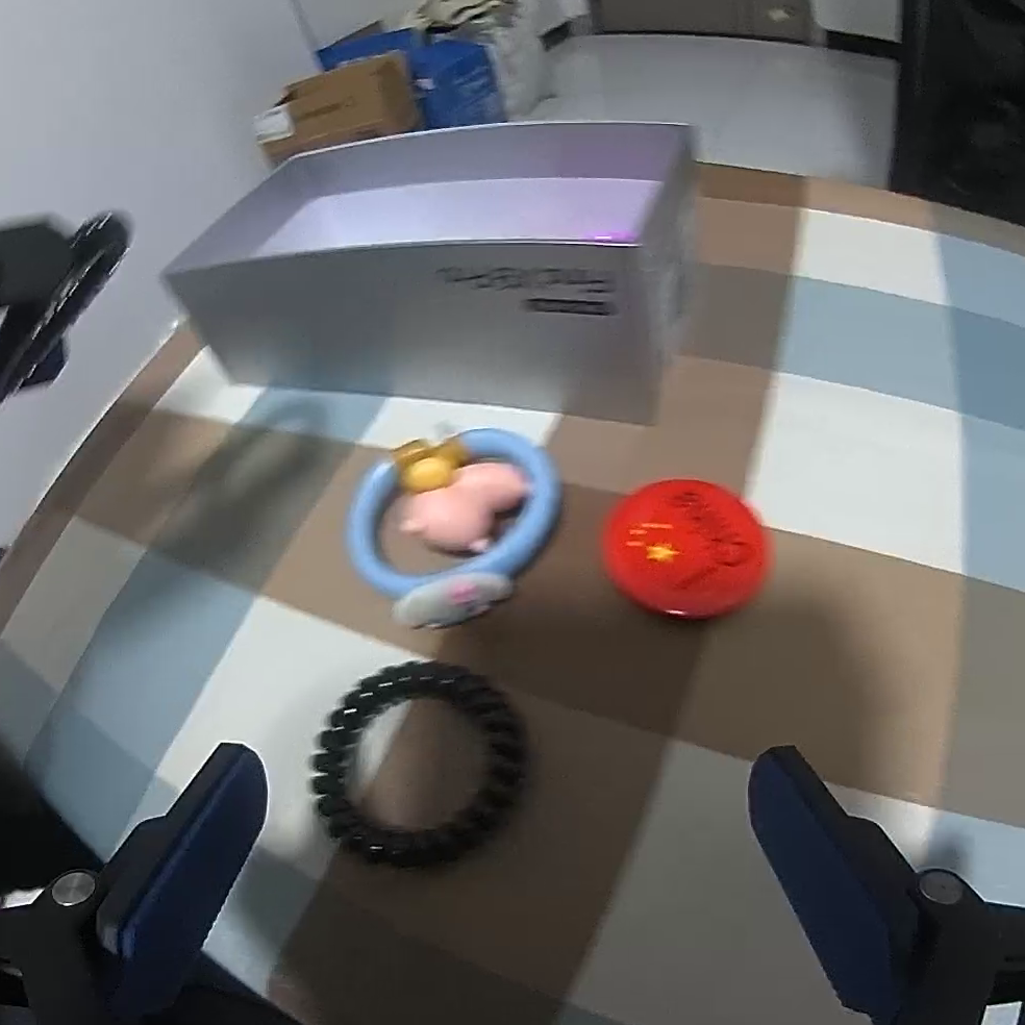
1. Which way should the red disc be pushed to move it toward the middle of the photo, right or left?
left
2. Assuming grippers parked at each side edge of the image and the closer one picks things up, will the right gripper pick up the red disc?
yes
